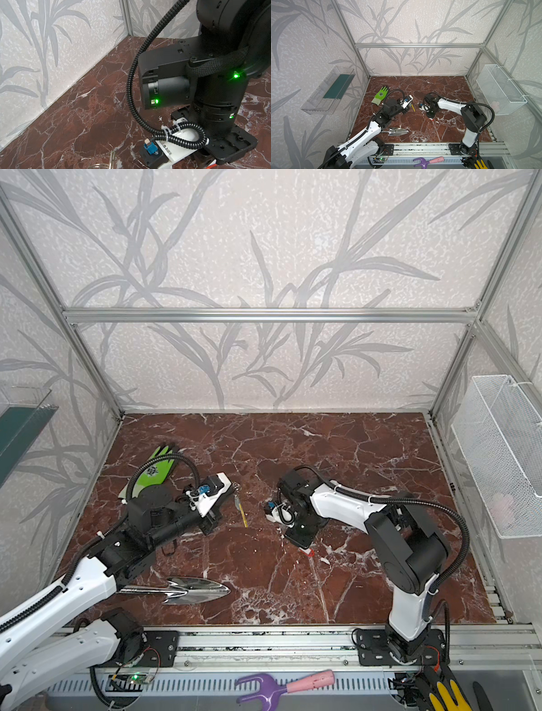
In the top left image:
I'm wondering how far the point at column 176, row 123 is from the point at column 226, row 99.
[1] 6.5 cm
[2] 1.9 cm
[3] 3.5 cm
[1] 6.5 cm
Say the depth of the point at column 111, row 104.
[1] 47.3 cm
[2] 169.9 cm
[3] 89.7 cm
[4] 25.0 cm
[1] 47.3 cm
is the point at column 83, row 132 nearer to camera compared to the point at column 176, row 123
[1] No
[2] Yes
[1] No
